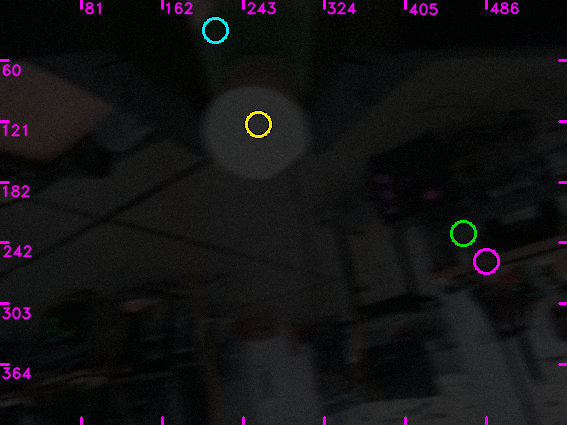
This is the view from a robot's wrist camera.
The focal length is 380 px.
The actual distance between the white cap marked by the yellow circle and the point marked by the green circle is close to 2.72 meters.
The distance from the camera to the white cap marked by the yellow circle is 0.09 meters.
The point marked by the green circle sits 2.52 meters from the camera.
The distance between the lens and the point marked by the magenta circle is 2.21 meters.
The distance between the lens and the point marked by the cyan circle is 0.11 meters.
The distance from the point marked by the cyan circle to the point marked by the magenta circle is 2.45 meters.
